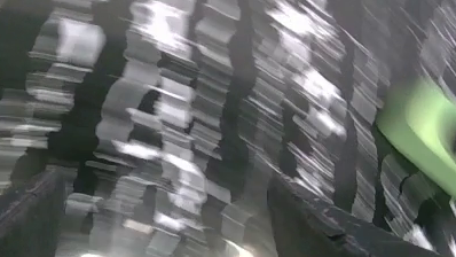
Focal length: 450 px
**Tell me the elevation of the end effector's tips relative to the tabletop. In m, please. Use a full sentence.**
To bring its tips level with the tabletop, the hand must descend 0.133 m.

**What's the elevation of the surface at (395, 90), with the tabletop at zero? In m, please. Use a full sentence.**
Relative to the tabletop, the height of the surface at (395, 90) is 0.000 m.

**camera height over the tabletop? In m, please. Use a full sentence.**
The lens's height over the tabletop is 0.275 m.

